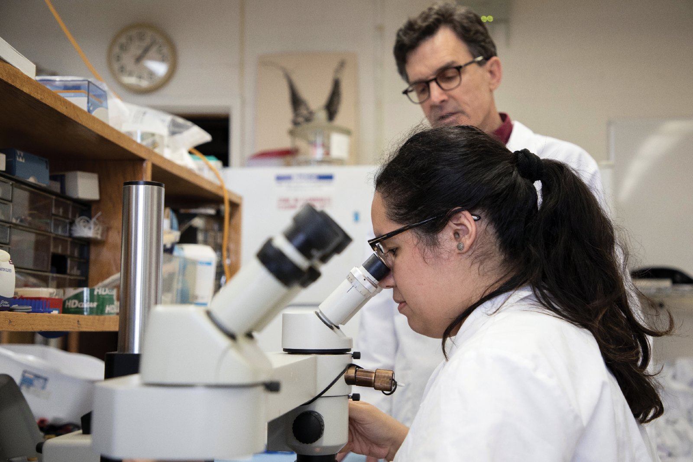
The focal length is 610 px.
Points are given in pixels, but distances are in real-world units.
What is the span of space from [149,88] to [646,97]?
3.00 metres

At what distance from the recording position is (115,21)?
3.76 metres

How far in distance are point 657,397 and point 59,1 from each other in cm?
399

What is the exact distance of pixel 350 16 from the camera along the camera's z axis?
3.73 m

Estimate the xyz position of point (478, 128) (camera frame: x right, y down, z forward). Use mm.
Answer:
(215, -167, 985)

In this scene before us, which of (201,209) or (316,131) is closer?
(201,209)

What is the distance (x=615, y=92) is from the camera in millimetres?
3596

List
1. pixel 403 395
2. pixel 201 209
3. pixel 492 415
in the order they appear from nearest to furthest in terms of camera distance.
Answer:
pixel 492 415, pixel 403 395, pixel 201 209

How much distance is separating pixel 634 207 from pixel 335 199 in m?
2.00

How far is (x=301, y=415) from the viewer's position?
0.87m

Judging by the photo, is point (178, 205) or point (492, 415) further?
point (178, 205)

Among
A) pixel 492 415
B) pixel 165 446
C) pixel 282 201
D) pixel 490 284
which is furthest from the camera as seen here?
pixel 282 201

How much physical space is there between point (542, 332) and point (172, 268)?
3.40 feet

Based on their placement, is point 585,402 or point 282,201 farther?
point 282,201

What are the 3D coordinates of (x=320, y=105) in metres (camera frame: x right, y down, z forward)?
(-0.16, -0.76, 3.66)

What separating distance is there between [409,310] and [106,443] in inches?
22.4

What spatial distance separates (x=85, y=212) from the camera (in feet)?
4.36

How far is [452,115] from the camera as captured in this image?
158cm

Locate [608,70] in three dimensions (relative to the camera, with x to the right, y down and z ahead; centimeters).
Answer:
(156, -96, 360)

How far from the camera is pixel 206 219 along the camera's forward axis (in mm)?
1958

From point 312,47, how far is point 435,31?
2.20 m

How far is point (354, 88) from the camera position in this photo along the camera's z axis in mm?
3666

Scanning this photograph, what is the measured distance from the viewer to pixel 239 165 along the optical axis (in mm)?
3736
